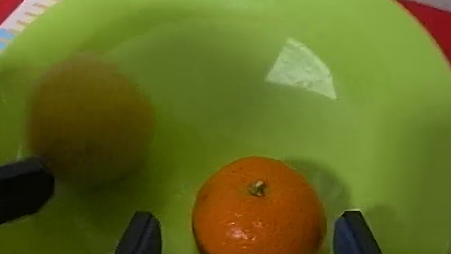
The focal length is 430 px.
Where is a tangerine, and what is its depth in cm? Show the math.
Location: (258, 231)
Edge pixels: (200, 253), (317, 194)
Span in pixels = √((317 - 200)² + (253 - 194)²) = 131 px
True span ≈ 3.9 cm
Distance from the camera = focal length · true span / span in pixels = 430 · 3.9 / 131 = 12.8 cm
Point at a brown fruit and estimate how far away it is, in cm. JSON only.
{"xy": [91, 119], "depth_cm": 13.6}
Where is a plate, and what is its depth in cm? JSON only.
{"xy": [311, 17], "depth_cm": 20.2}
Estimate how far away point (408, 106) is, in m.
0.16
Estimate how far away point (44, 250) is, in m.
0.14
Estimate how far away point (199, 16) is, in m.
0.21
